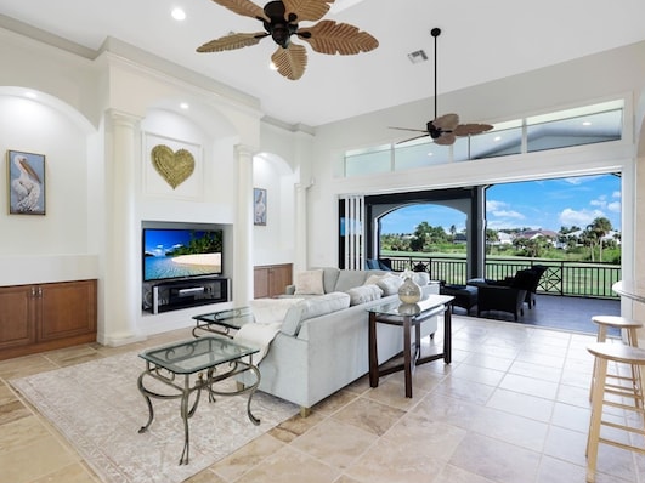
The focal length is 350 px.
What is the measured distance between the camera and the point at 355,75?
521 centimetres

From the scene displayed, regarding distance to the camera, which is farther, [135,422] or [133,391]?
[133,391]

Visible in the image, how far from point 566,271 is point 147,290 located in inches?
367

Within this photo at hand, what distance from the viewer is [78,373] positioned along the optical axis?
3.47 meters

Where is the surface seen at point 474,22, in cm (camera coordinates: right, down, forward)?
(170, -245, 391)

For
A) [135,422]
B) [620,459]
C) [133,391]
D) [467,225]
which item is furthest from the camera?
[467,225]

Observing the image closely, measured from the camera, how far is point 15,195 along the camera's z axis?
4051 mm

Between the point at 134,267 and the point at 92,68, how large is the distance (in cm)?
255

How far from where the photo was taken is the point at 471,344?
4.34m

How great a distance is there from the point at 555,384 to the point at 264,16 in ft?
12.8

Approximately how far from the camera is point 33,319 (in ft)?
13.3

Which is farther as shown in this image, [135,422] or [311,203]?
[311,203]

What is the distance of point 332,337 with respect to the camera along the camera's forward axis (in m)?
2.77

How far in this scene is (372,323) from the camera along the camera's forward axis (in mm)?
3091

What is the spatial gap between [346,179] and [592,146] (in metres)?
4.00

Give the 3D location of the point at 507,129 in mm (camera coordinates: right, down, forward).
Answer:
(2847, -1726, 5332)

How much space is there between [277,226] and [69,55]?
4328 millimetres

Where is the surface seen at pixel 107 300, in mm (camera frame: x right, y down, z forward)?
(-2665, 735, 4384)

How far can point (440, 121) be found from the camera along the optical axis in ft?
13.5

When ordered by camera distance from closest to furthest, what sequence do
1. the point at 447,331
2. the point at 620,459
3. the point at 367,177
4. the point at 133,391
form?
the point at 620,459 → the point at 133,391 → the point at 447,331 → the point at 367,177

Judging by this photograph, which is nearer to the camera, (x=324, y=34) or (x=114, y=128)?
(x=324, y=34)

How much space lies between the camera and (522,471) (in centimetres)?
194

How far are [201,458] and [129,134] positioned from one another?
3.94 metres
